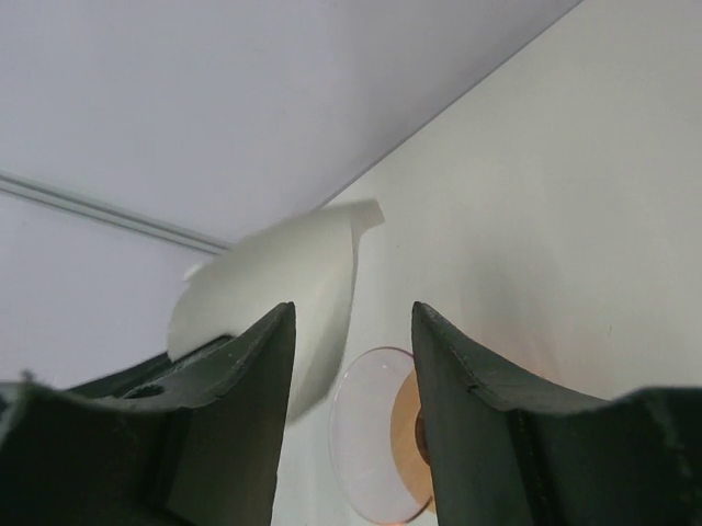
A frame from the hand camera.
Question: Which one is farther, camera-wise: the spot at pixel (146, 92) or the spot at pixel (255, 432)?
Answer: the spot at pixel (146, 92)

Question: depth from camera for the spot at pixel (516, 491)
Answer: 60 mm

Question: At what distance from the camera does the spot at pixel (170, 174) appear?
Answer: 767 mm

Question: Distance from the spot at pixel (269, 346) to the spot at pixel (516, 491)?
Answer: 66 mm

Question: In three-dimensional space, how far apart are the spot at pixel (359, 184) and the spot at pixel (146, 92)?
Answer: 358 mm

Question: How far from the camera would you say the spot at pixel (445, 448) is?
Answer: 97 mm

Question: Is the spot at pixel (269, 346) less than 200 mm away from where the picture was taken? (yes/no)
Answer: yes

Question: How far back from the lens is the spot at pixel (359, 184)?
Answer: 762 mm

